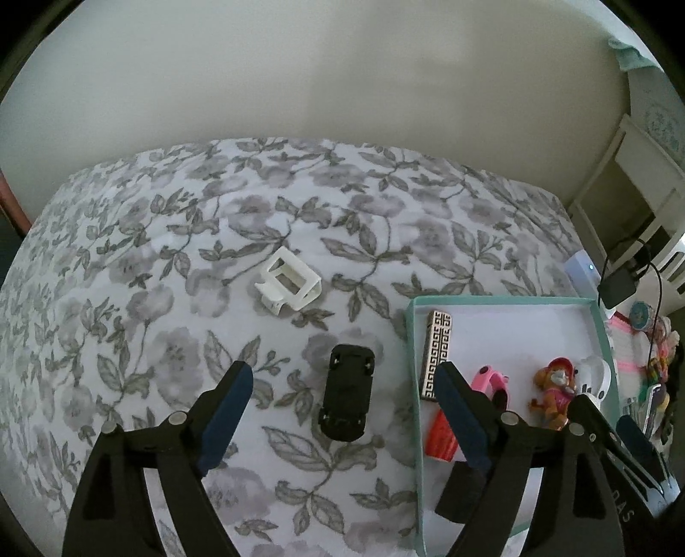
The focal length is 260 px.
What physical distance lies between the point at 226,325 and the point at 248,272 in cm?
5.8

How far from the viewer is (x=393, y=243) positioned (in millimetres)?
272

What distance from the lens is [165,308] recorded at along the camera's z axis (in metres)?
0.227

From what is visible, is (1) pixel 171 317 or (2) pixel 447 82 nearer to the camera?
(1) pixel 171 317

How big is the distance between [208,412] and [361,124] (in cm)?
47.0

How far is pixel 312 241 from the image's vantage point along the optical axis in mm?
272

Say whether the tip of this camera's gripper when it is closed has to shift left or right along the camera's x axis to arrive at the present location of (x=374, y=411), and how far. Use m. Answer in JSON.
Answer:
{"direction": "right", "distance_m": 0.027}

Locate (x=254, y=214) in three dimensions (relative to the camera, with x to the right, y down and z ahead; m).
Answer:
(-0.100, -0.093, 0.284)

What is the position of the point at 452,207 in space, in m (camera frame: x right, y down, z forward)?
(0.150, -0.118, 0.319)

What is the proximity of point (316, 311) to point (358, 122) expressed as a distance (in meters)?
0.354

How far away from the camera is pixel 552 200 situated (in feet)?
1.226

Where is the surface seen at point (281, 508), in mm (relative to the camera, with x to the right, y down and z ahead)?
(-47, 168, 153)

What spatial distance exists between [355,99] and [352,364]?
410mm

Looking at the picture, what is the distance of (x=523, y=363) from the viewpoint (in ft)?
0.712

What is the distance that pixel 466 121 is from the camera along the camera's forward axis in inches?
13.91

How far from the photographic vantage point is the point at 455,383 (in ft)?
0.302

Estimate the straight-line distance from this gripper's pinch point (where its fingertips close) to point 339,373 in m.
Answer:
0.062

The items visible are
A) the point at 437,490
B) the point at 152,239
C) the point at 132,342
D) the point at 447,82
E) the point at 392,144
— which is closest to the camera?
the point at 437,490

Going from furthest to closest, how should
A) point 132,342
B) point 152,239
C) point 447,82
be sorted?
point 447,82 > point 152,239 > point 132,342

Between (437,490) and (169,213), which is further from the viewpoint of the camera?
(169,213)

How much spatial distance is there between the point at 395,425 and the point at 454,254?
7.61 inches

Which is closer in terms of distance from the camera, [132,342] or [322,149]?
[132,342]

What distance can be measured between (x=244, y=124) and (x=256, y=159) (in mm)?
130

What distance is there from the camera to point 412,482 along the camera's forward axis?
0.168 metres

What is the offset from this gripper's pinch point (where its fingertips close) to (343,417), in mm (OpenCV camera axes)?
(2, 53, 43)

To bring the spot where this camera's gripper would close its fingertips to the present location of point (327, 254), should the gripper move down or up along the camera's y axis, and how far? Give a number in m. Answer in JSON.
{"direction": "up", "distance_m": 0.075}

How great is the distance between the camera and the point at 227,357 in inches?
8.29
